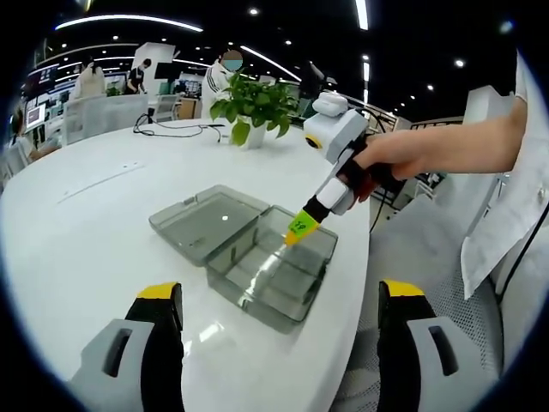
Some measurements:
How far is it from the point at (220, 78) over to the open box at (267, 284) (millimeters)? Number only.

1494

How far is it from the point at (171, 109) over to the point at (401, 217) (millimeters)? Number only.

3120

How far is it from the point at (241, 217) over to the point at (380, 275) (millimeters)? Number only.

251

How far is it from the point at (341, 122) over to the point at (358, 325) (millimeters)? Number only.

266

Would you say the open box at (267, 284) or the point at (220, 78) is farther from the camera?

point at (220, 78)

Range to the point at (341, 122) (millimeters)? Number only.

189

